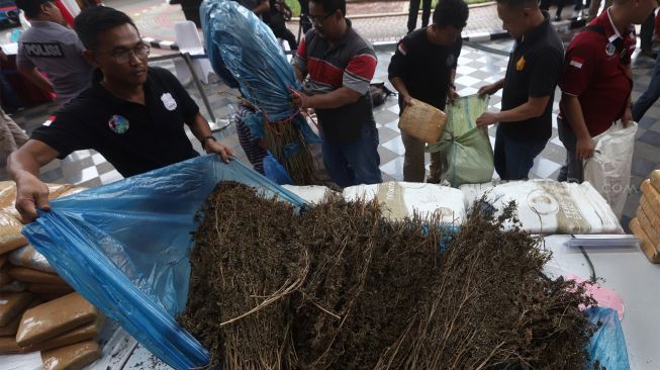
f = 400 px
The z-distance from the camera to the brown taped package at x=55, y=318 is 1.38 metres.
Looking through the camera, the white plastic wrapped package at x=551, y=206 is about 1.63 metres away.
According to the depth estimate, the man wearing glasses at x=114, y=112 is 1.53 metres from the camera.
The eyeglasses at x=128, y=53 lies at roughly 1.45 metres from the camera.
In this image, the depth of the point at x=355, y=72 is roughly 1.97 metres.
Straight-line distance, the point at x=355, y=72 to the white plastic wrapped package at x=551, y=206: 1.07 metres.
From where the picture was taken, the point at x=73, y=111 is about 1.48 metres away.
